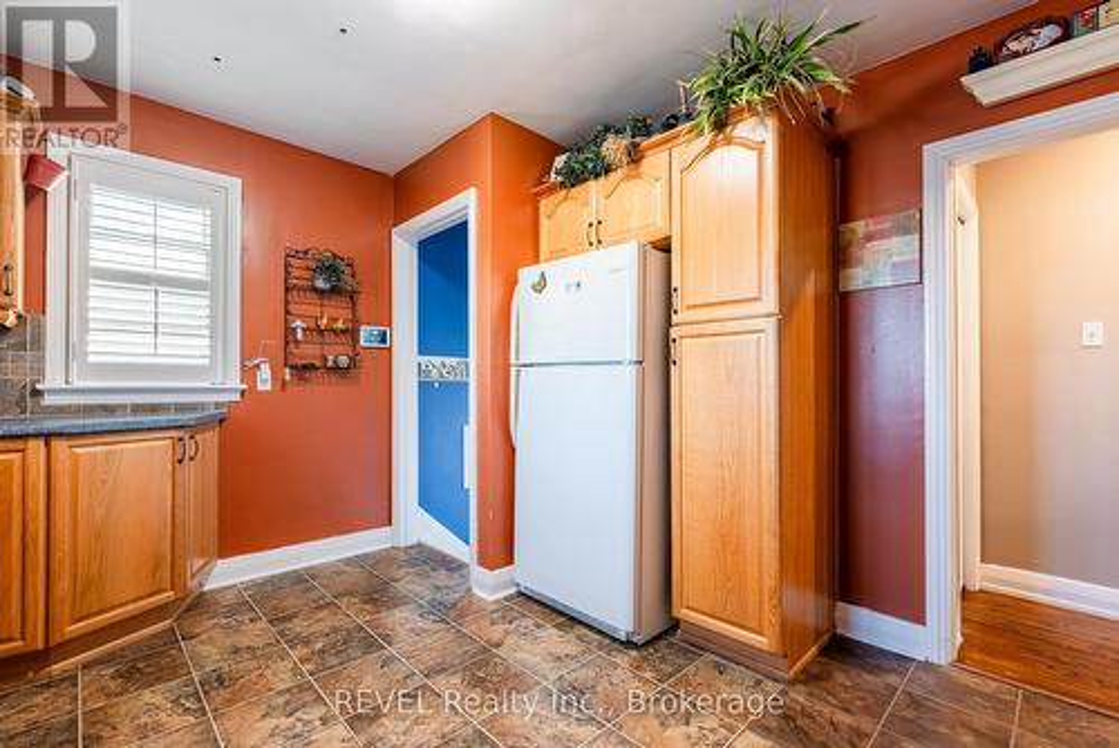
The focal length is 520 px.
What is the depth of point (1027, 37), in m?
1.811
